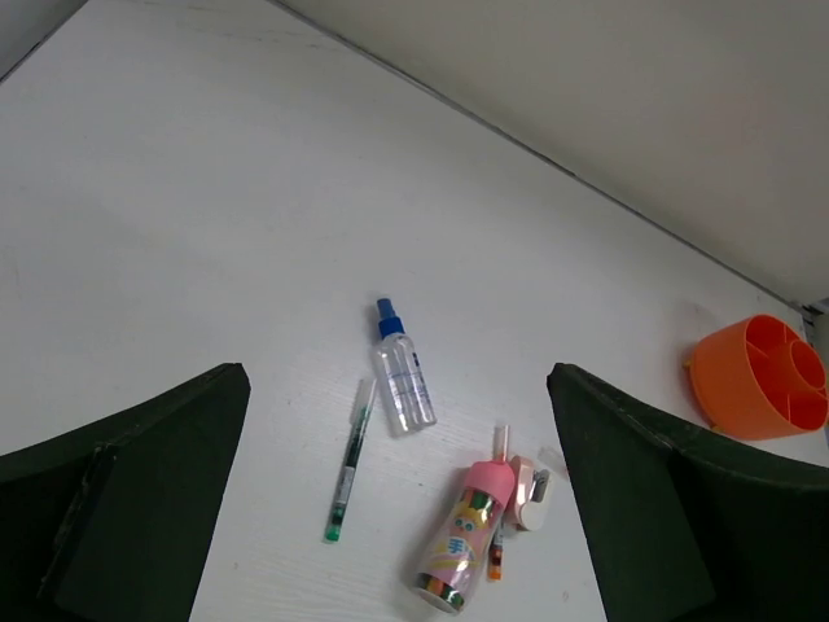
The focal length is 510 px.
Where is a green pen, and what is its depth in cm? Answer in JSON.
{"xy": [364, 404], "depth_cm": 45.4}
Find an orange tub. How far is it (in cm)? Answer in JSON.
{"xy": [758, 379], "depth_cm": 60.2}
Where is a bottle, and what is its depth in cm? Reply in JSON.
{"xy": [404, 391], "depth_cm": 45.3}
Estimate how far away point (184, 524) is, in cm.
11.0
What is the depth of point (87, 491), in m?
0.079
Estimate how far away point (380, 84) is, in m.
0.625
